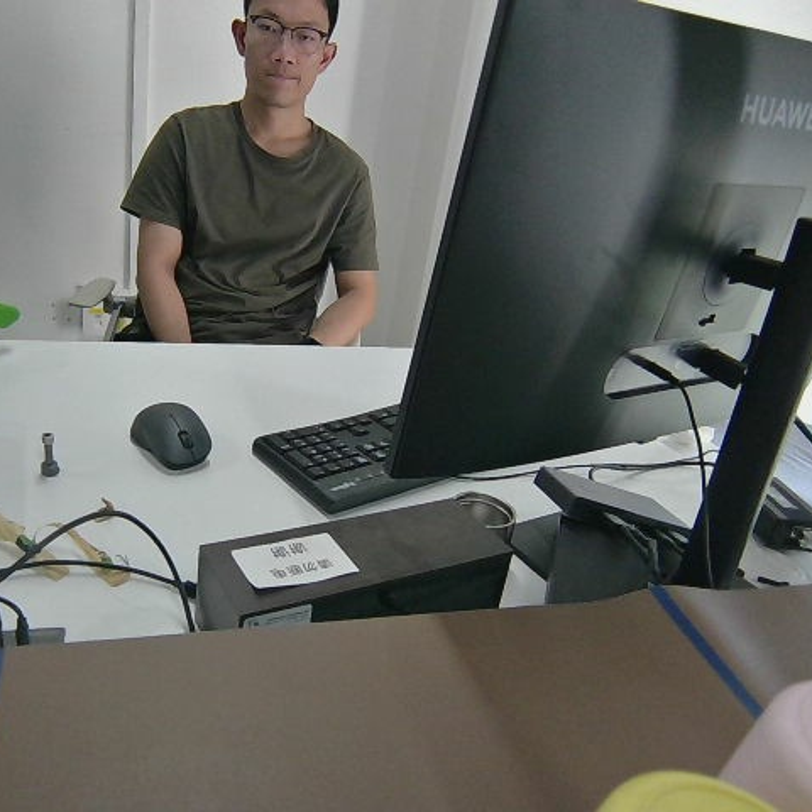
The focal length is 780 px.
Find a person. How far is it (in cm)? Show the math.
Position in the image: (252, 222)
Edge pixels: (137, 169), (367, 174)
Size in the image = sqrt((367 - 137)^2 + (174 - 169)^2) = 230 px
Physical size ≈ 45.9 cm
Distance = focal length * physical size / size in the image = 780 * 45.9 / 230 = 155.7 cm
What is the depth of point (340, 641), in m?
0.438
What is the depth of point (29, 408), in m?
0.863
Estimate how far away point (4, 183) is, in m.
2.077
